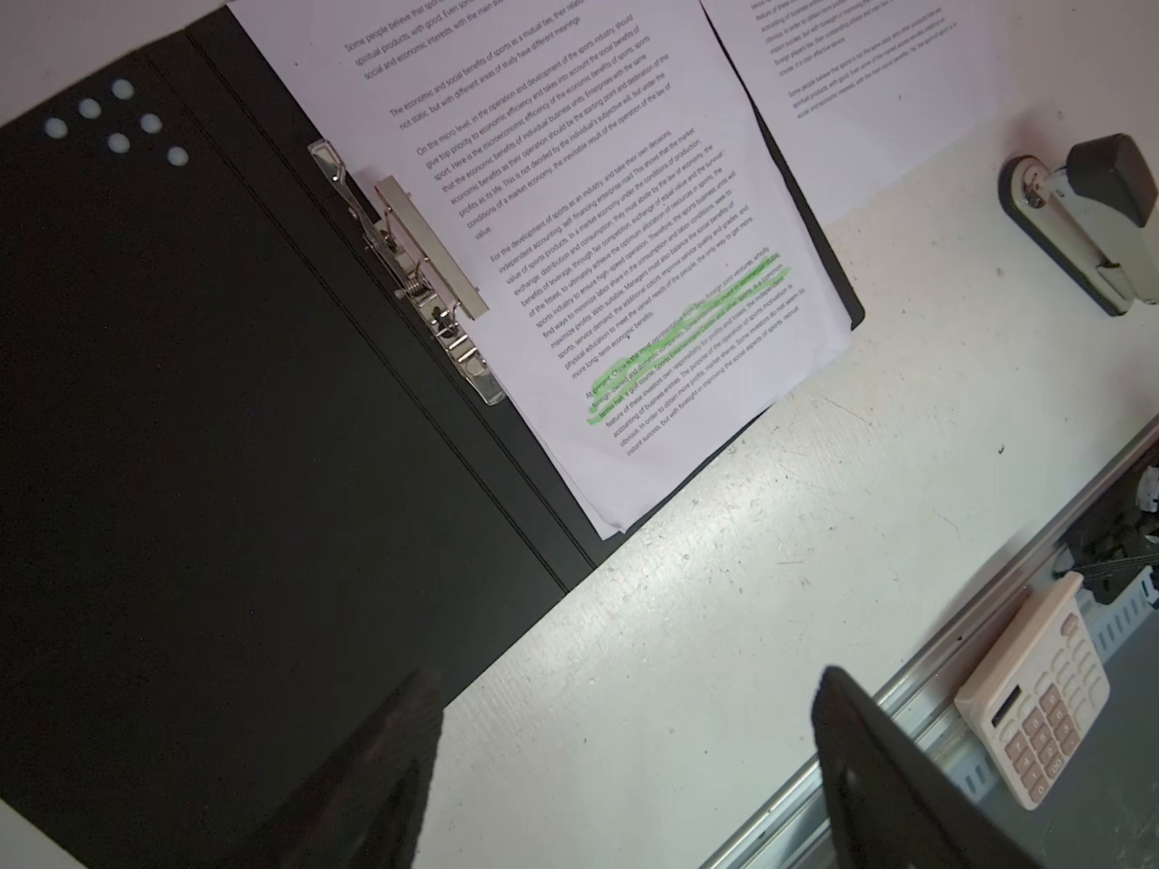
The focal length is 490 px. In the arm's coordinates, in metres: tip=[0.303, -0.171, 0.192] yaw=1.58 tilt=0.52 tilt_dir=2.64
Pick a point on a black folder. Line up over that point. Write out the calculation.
Black folder: pixel (240, 517)
Spot straight below the gripper: (524, 522)
Gap right in the picture ≈ -0.133 m
Gap up in the picture ≈ 0.010 m
Picture right, in the arm's axes = (cos(yaw), sin(yaw)) = (cos(1.58), sin(1.58)) = (-0.009, 1.000)
Picture up, in the arm's axes = (-sin(yaw), cos(yaw)) = (-1.000, -0.009)
Move = gap right * picture right + gap up * picture up = -0.133 * (-0.009, 1.000) + 0.010 * (-1.000, -0.009) = (-0.009, -0.133) m
New position = tip + move = (0.303, -0.171) + (-0.009, -0.133) = (0.294, -0.304) m
Distance to move = sqrt((-0.009)^2 + (-0.133)^2) = 0.133 m
Lined up to begin with (within 0.02 m)? 0.133 >= 0.02, so no
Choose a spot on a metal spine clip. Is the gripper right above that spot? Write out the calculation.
Metal spine clip: pixel (400, 240)
Spot straight below the gripper: (524, 522)
Gap right in the picture ≈ -0.060 m
Gap up in the picture ≈ 0.135 m
Picture right, in the arm's axes = (cos(yaw), sin(yaw)) = (cos(1.58), sin(1.58)) = (-0.009, 1.000)
Picture up, in the arm's axes = (-sin(yaw), cos(yaw)) = (-1.000, -0.009)
Move = gap right * picture right + gap up * picture up = -0.060 * (-0.009, 1.000) + 0.135 * (-1.000, -0.009) = (-0.134, -0.061) m
New position = tip + move = (0.303, -0.171) + (-0.134, -0.061) = (0.169, -0.232) m
Distance to move = sqrt((-0.134)^2 + (-0.061)^2) = 0.147 m
Lined up (within 0.02 m)? 0.147 >= 0.02, so no
